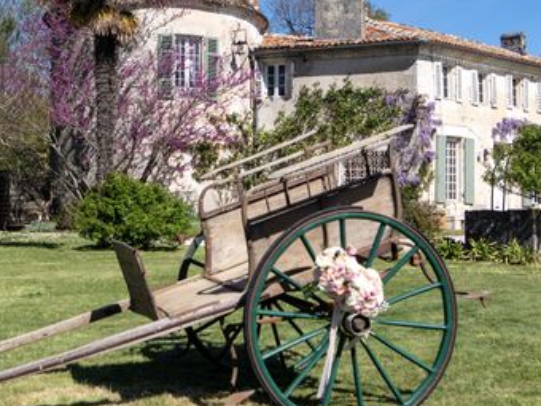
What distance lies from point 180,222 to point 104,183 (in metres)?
1.78

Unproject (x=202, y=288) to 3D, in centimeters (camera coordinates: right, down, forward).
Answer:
(-45, 57, 613)

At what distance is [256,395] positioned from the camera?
6.18m

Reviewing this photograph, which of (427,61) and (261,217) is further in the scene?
(427,61)

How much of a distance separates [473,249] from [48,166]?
48.0ft

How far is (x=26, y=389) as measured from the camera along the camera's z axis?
6171mm

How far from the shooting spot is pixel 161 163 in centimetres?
2595

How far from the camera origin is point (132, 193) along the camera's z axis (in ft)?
61.2

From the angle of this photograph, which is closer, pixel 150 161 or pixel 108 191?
pixel 108 191

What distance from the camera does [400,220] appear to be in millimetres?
5556

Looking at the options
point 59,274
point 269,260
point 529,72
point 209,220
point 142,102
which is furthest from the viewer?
point 529,72

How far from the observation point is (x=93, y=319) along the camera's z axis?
6177mm

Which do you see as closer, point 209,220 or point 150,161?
point 209,220

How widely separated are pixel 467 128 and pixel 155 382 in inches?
962

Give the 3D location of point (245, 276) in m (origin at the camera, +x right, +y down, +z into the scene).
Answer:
(-0.16, 0.48, 6.08)

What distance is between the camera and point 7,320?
29.9 ft

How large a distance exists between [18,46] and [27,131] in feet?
9.46

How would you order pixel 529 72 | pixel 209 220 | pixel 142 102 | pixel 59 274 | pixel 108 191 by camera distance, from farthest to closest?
pixel 529 72 → pixel 142 102 → pixel 108 191 → pixel 59 274 → pixel 209 220

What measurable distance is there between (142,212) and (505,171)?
284 inches

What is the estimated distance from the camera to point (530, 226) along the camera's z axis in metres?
16.9

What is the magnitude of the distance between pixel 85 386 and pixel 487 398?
2.66 m

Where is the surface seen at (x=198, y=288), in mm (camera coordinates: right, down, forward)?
(-487, 576, 6191)

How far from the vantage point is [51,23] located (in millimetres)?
25217
